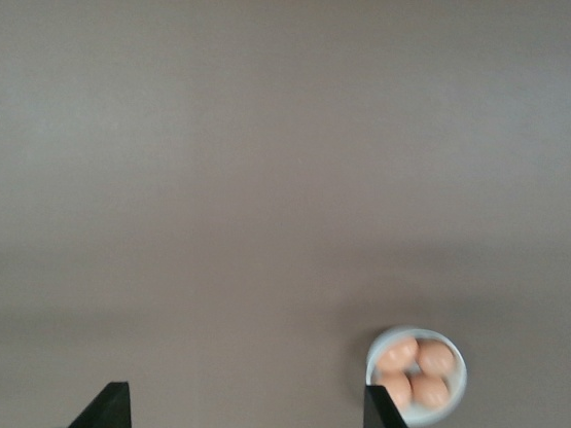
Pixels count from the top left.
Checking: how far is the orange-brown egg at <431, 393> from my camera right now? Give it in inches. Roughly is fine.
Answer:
about 19 in
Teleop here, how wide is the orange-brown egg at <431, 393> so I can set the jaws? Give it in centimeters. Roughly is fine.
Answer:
about 4 cm
